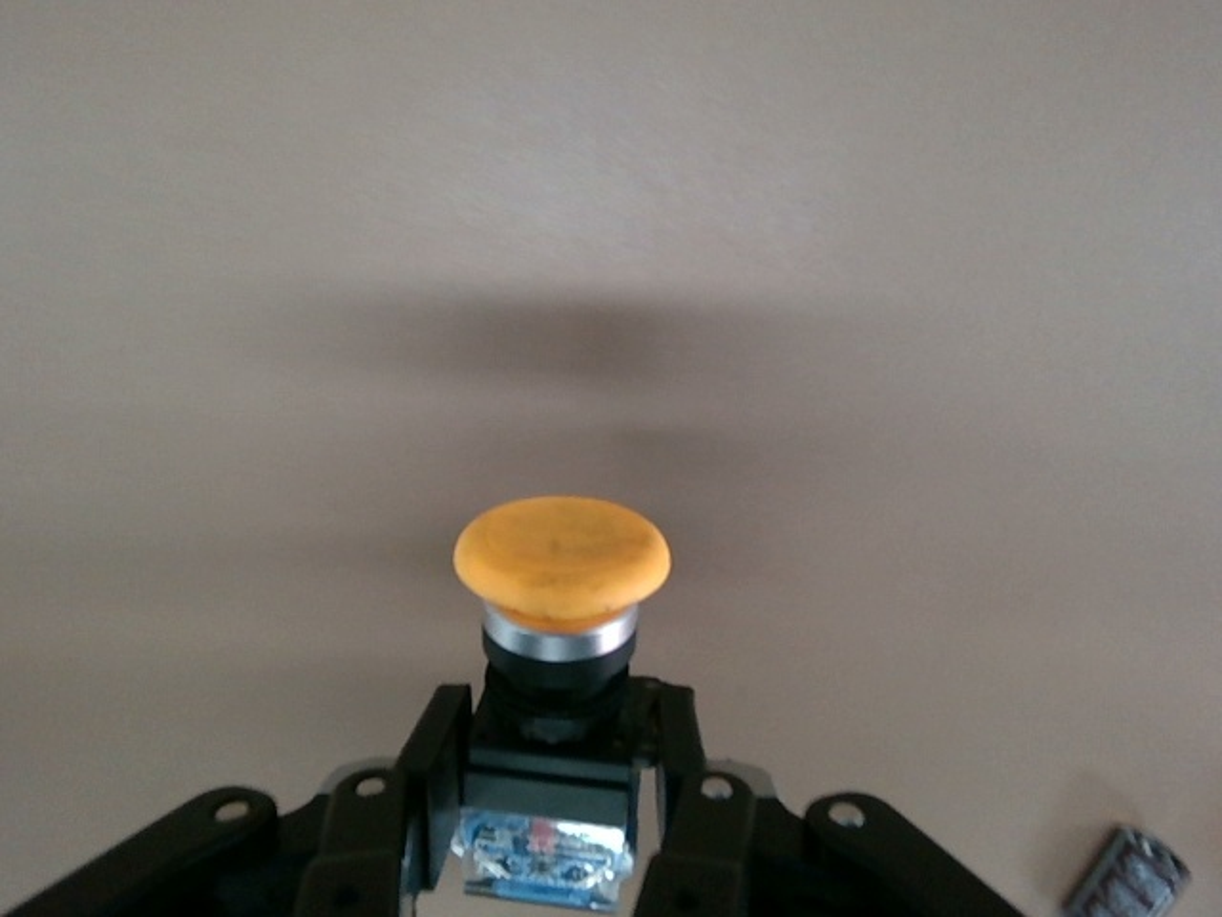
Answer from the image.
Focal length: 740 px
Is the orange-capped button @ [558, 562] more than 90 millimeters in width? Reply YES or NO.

NO

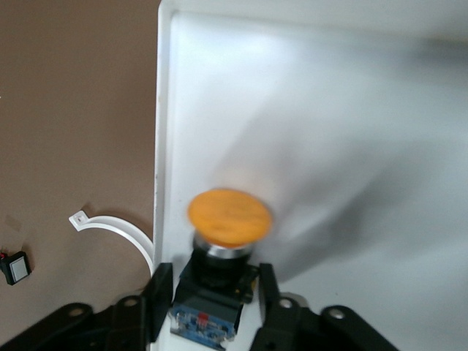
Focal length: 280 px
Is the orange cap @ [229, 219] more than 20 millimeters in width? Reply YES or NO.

YES

